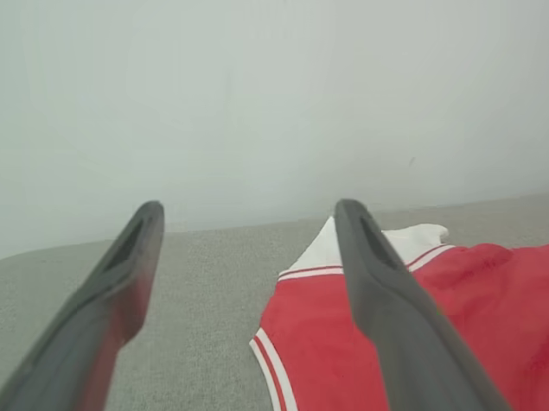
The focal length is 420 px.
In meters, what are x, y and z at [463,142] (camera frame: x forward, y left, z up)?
(0.646, -0.282, 0.094)

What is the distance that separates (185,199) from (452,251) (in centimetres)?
37.9

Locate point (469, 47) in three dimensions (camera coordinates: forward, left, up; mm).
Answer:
(588, -267, 216)

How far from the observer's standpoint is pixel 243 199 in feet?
2.070

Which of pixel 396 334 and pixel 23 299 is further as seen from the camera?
pixel 23 299

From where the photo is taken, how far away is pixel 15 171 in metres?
0.560

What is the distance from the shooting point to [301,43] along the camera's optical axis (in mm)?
552

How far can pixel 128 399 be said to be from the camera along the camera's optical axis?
27.2 cm

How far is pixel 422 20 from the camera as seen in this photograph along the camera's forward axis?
564 millimetres

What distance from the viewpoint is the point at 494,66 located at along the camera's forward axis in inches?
23.77

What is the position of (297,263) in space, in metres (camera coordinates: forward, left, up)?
(0.392, -0.021, -0.054)

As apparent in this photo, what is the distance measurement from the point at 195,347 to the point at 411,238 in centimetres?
23.4

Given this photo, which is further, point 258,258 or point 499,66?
point 499,66

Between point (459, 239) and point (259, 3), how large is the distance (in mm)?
365

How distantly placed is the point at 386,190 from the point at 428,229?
24.3cm

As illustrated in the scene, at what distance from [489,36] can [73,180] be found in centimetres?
61.1

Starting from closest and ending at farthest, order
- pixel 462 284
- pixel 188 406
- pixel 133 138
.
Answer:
pixel 188 406 → pixel 462 284 → pixel 133 138

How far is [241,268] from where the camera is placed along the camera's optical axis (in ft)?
1.304

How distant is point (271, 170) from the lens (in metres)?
0.619

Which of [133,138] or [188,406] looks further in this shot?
[133,138]

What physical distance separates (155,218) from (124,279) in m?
0.023

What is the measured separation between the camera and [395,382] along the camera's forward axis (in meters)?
0.078

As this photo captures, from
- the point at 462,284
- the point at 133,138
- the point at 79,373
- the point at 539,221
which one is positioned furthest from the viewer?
the point at 133,138
